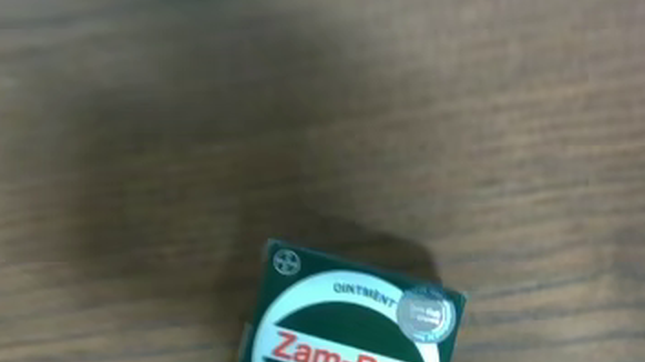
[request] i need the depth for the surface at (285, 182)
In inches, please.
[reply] It's about 8.5in away.
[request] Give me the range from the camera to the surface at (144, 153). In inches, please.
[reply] 8.5in.
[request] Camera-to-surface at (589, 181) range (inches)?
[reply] The depth is 8.7in.
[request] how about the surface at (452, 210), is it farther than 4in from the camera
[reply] yep
